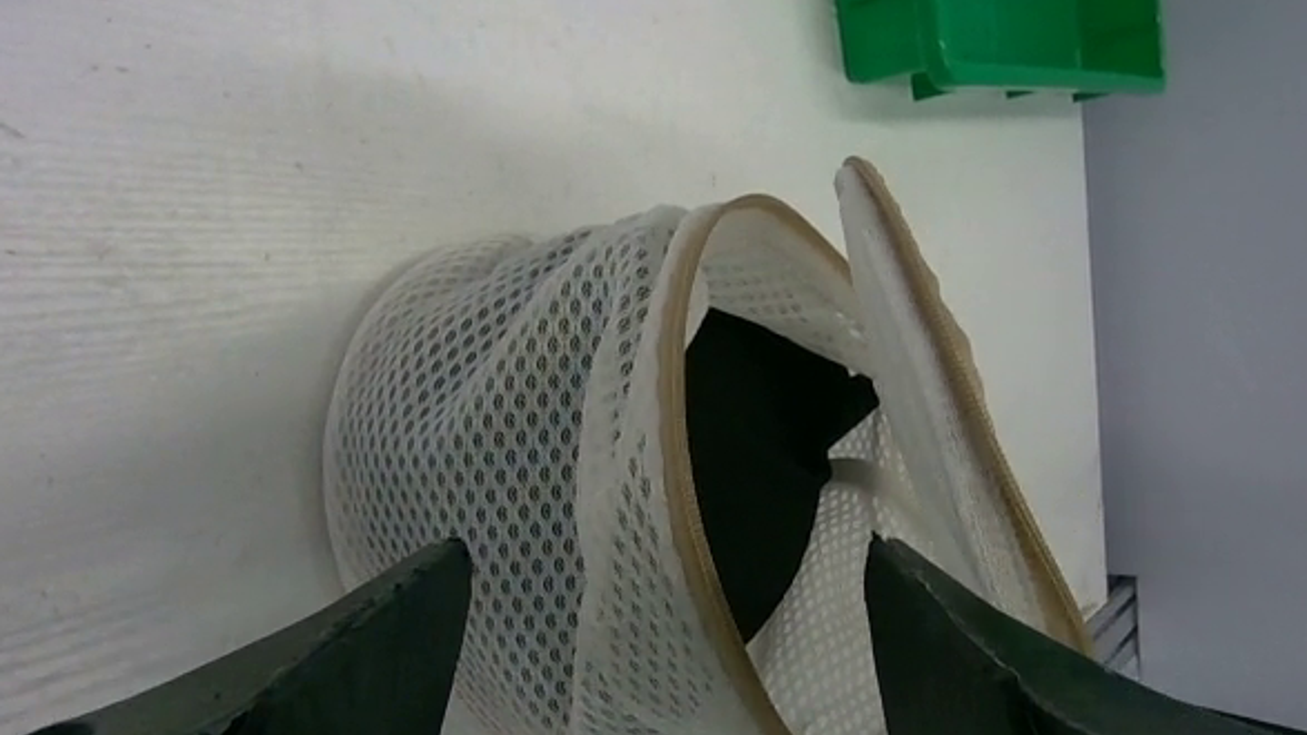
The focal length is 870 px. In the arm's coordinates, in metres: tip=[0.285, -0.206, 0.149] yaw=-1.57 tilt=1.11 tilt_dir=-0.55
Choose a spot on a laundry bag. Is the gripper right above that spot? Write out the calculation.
Laundry bag: pixel (671, 413)
Going straight down, the gripper lands at: (412, 508)
Offset right in the image ≈ 0.008 m
Offset up in the image ≈ 0.023 m
Image right, in the arm's axes = (cos(yaw), sin(yaw)) = (cos(-1.57), sin(-1.57)) = (0.001, -1.000)
Image up, in the arm's axes = (-sin(yaw), cos(yaw)) = (1.000, 0.001)
Move = offset right * image right + offset up * image up = 0.008 * (0.001, -1.000) + 0.023 * (1.000, 0.001) = (0.023, -0.008) m
New position = tip + move = (0.285, -0.206) + (0.023, -0.008) = (0.308, -0.214) m
Length of the move = sqrt(0.023^2 + (-0.008)^2) = 0.024 m
Lined up (within 0.02 m)? 0.024 >= 0.02, so no
